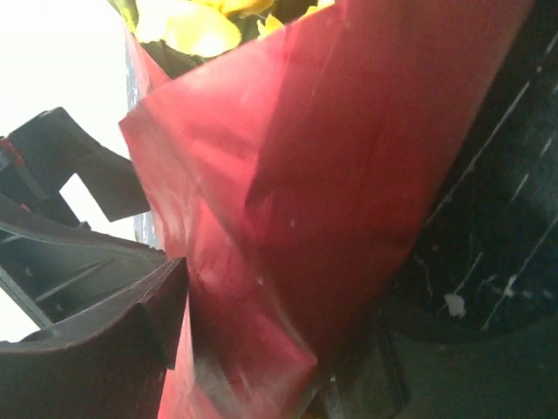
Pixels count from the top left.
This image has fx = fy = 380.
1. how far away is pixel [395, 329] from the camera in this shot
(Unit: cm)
7.4
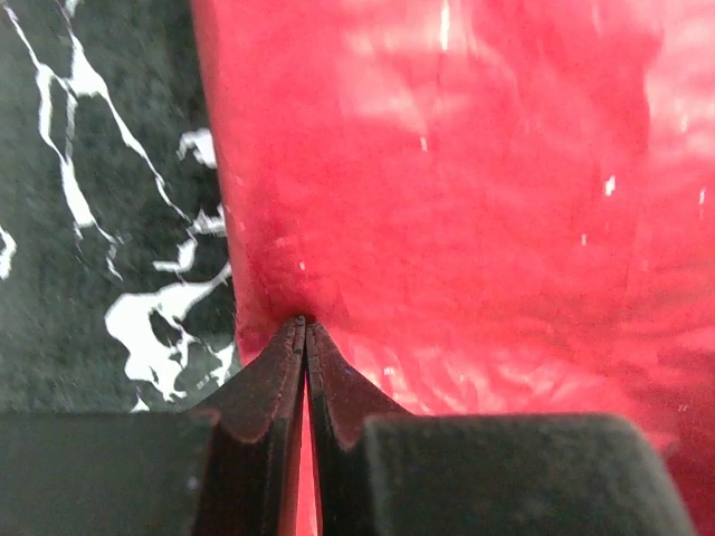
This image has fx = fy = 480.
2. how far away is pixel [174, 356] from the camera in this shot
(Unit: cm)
14.8
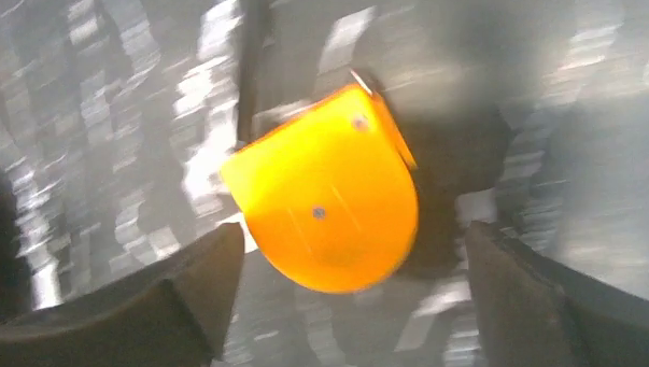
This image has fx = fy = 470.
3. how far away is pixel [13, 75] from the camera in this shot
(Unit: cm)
19.2
